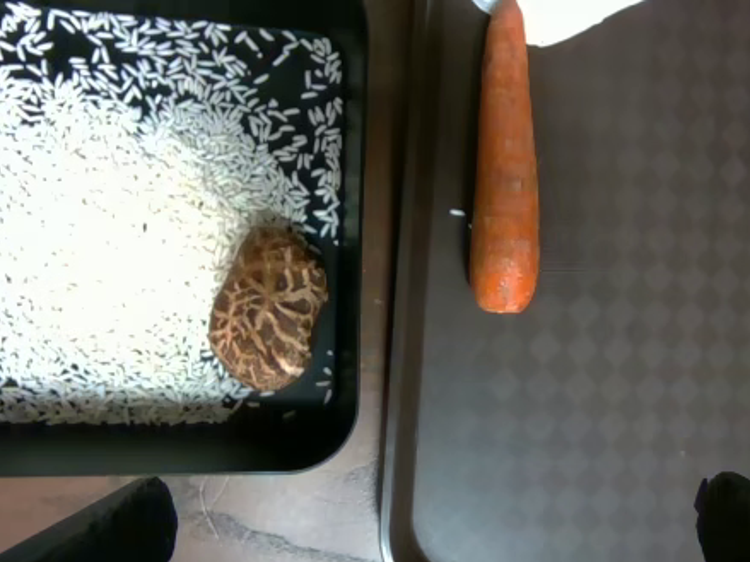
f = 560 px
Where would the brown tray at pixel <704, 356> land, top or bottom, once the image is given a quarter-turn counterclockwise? top
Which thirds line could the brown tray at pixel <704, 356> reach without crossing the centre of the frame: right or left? right
